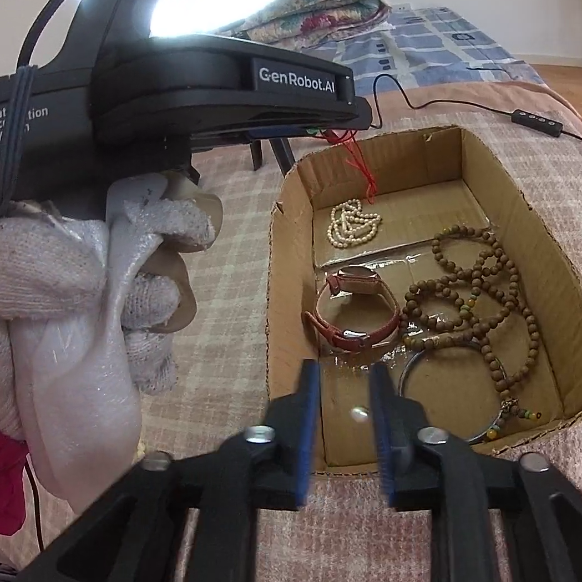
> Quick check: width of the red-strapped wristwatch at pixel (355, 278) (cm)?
5.8cm
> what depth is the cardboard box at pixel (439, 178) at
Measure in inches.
12.3in
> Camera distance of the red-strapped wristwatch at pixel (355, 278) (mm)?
241mm
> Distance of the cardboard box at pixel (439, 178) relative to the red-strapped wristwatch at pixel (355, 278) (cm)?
14.8cm
